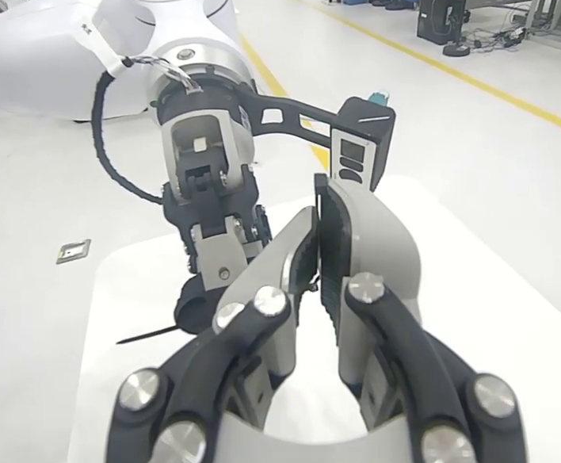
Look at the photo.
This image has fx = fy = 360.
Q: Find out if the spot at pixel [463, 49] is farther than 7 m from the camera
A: No
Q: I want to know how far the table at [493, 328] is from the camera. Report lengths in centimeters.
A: Estimated at 44.5 cm.
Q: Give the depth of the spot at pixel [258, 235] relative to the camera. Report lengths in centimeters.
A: About 21.2 cm from the camera.
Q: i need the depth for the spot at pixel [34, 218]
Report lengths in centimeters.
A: It's roughly 198.1 cm from the lens.
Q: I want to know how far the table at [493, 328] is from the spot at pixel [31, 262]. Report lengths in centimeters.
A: Just about 188.8 cm.
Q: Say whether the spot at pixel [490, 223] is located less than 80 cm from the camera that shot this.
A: No
